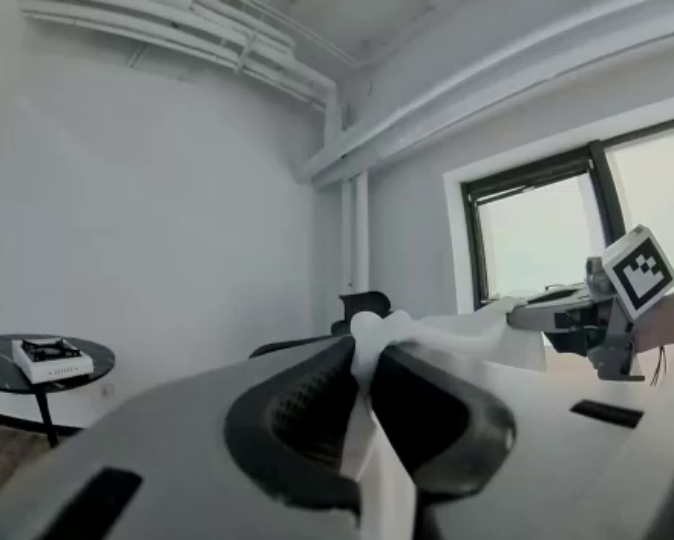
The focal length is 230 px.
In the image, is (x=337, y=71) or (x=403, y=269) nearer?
(x=403, y=269)

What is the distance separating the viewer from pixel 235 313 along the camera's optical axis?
1706 mm

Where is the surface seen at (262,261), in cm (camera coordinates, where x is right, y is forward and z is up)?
(-59.6, 184.2, 5.8)

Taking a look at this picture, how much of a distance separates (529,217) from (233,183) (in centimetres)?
219.8

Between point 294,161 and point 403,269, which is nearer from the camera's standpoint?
point 403,269

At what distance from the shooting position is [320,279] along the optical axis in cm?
214.7

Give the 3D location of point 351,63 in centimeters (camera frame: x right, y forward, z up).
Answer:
(10.1, 168.2, 196.8)

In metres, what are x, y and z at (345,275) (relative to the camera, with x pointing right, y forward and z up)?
(0.067, 1.879, -0.045)

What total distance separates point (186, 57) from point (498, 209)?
2926 mm

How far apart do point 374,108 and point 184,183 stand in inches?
65.71

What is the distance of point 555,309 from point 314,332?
78.90 inches

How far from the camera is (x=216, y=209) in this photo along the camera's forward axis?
162.8 cm

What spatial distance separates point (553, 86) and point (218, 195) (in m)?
2.368

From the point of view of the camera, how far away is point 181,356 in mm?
1472

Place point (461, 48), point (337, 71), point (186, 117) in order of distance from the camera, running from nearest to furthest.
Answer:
point (461, 48), point (186, 117), point (337, 71)

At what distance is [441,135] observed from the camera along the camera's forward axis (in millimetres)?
1327

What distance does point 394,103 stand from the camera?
1.033 meters

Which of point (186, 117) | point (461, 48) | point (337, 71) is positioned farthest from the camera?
point (337, 71)

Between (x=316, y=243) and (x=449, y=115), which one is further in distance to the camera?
(x=316, y=243)

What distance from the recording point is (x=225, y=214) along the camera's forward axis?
1670mm

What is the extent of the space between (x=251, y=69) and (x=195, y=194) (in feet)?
3.693

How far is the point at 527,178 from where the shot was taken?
3.736ft

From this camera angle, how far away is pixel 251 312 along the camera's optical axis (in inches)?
70.18
